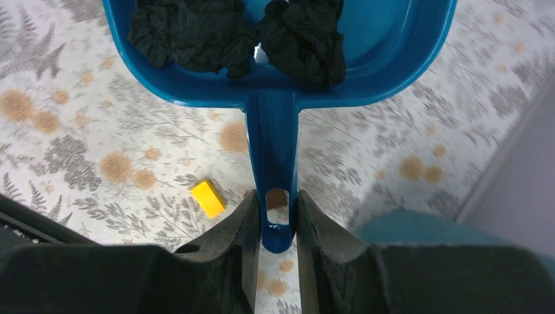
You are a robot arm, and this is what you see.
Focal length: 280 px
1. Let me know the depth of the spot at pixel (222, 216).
0.421 m
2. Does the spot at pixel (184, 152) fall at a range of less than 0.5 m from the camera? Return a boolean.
True
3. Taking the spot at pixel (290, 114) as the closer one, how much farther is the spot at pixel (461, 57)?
0.330 m
